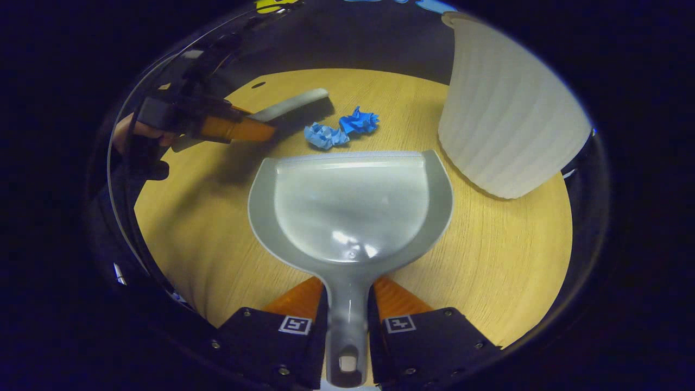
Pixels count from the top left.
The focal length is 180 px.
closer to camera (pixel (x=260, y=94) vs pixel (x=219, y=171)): pixel (x=219, y=171)
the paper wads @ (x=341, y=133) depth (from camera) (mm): 203
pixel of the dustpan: (x=350, y=208)
